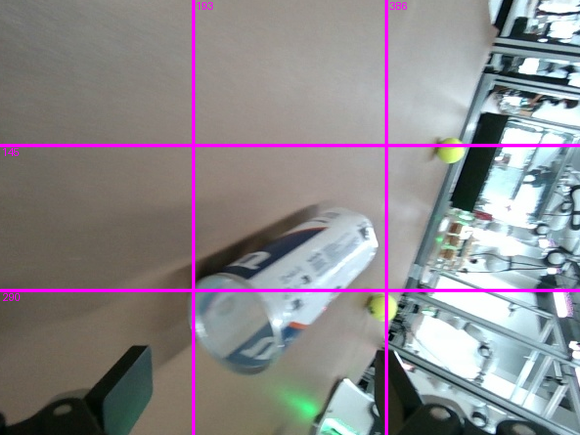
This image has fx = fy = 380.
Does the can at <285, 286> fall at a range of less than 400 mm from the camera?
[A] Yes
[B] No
[A] Yes

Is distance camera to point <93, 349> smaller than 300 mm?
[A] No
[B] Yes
[B] Yes

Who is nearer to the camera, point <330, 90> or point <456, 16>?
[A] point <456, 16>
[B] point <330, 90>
[B] point <330, 90>

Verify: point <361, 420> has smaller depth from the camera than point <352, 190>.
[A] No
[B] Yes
[A] No

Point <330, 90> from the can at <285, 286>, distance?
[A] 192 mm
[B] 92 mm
[A] 192 mm

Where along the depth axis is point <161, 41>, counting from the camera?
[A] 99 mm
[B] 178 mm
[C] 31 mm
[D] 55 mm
[B] 178 mm

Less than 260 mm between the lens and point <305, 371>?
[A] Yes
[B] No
[B] No

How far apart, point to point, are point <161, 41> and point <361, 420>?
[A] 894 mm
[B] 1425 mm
[A] 894 mm

